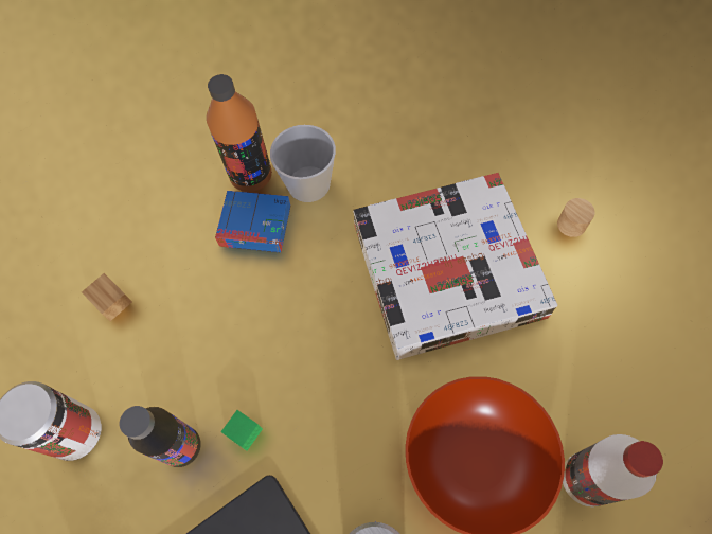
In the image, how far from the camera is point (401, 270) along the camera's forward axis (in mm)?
766

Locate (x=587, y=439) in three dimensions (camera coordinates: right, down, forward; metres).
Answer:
(0.269, 0.200, 0.719)

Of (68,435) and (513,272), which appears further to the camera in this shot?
(513,272)

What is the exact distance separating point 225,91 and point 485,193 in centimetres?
35.2

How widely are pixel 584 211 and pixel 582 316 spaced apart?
13.7 cm

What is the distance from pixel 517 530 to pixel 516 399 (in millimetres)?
138

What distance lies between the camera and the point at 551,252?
821 millimetres

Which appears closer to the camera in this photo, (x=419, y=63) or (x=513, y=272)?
(x=513, y=272)

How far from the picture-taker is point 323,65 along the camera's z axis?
973mm

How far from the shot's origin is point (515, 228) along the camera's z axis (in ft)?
2.576

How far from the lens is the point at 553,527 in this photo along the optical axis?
2.233 feet

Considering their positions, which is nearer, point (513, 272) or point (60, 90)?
point (513, 272)

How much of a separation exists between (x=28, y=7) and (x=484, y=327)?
0.938 m

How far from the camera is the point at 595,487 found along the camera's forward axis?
609mm

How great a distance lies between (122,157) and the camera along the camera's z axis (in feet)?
2.992

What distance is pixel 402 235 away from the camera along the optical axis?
2.581ft

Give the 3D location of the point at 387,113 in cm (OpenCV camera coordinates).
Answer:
(4.7, -23.1, 92.8)

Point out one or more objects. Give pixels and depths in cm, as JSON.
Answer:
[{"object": "bottle", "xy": [160, 435], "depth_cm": 61.8}, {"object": "can", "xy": [46, 422], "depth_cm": 62.6}, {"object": "block", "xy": [242, 430], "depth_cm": 70.6}, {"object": "box", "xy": [253, 221], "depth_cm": 82.6}]
